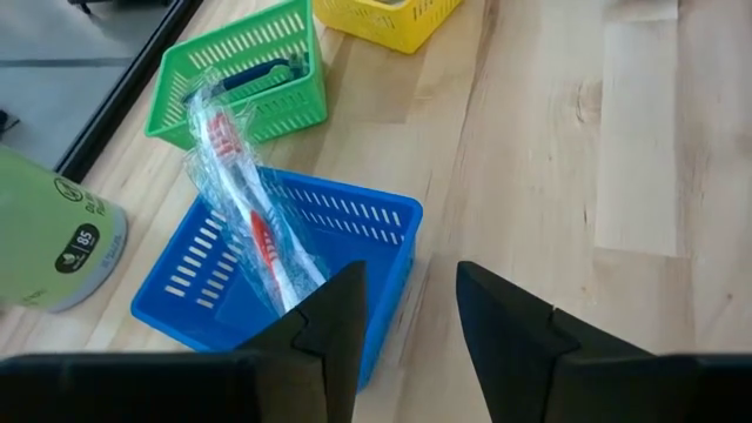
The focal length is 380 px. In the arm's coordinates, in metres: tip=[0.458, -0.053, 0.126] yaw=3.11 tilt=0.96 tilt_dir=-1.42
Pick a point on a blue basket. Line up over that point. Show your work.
Blue basket: at (196, 303)
Spot straight below the gripper: (456, 370)
Gap right in the image ~ -0.168 m
Gap up in the image ~ 0.049 m
Image right, in the arm's axes = (cos(yaw), sin(yaw)) = (cos(3.11), sin(3.11)) = (-1.000, 0.032)
Image up, in the arm's axes = (-sin(yaw), cos(yaw)) = (-0.032, -1.000)
Move = gap right * image right + gap up * image up = -0.168 * (-1.000, 0.032) + 0.049 * (-0.032, -1.000) = (0.166, -0.054) m
Goal = tip + move = (0.458, -0.053) + (0.166, -0.054) = (0.624, -0.107) m
Length of the move = sqrt(0.166**2 + (-0.054)**2) = 0.175 m
Already lined up (within 0.02 m)? 0.175 >= 0.02, so no
